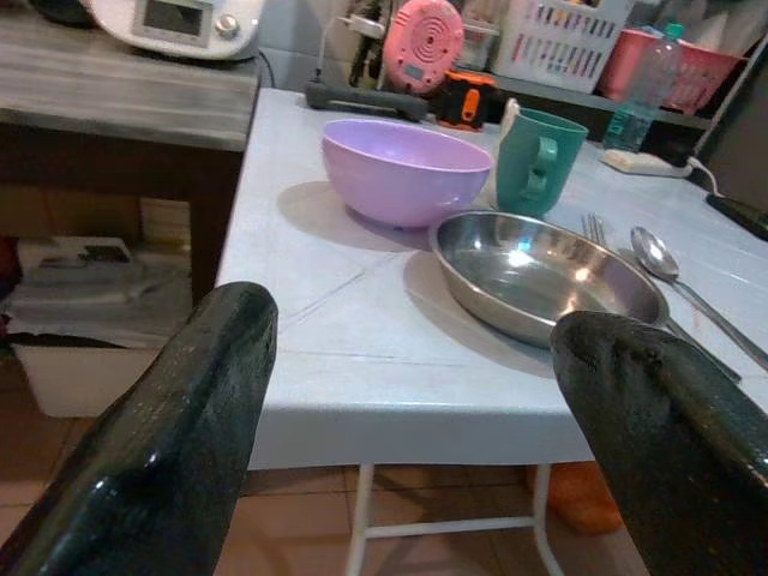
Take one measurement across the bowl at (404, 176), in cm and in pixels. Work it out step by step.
Actual span ≈ 12.1 cm
Opposite edges: (323, 157), (477, 193)
Span in pixels = √((477 − 323)² + (193 − 157)²) = 158 px
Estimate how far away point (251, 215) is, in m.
0.380
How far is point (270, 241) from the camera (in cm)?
34.9
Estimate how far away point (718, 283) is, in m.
0.449
